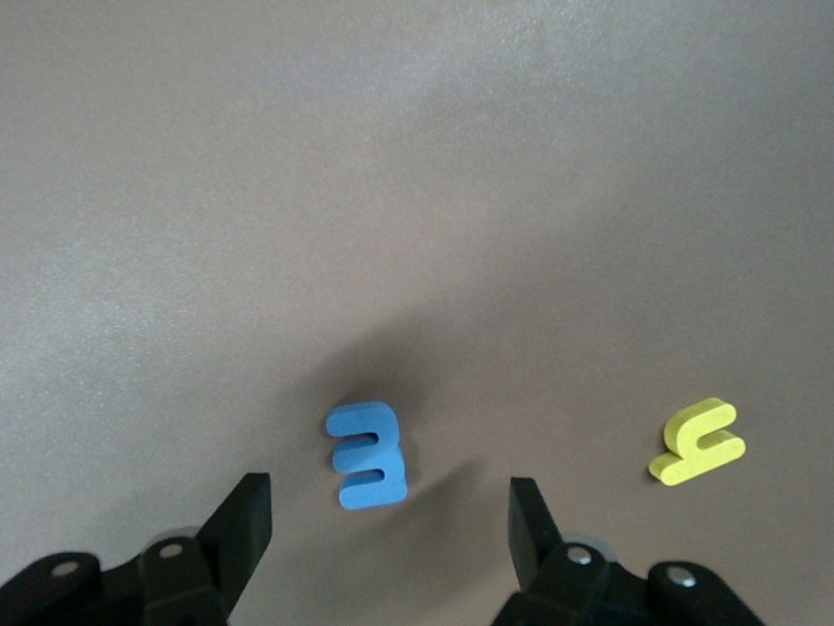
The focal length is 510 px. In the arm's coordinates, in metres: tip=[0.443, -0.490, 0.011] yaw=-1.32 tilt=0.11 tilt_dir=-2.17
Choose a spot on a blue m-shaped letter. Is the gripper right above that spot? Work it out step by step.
Blue m-shaped letter: at (369, 457)
Where the gripper would land: (388, 490)
Error right in the picture ≈ -0.006 m
Error up in the picture ≈ 0.013 m
Picture right, in the arm's axes = (cos(yaw), sin(yaw)) = (cos(-1.32), sin(-1.32)) = (0.248, -0.969)
Picture up, in the arm's axes = (-sin(yaw), cos(yaw)) = (0.969, 0.248)
Move = error right × picture right + error up × picture up = -0.006 × (0.248, -0.969) + 0.013 × (0.969, 0.248) = (0.011, 0.009) m
New position = tip + move = (0.443, -0.490) + (0.011, 0.009) = (0.454, -0.481) m
Distance to move = √(0.011² + 0.009²) = 0.014 m
Lined up (within 0.02 m)? 0.014 < 0.02, so yes
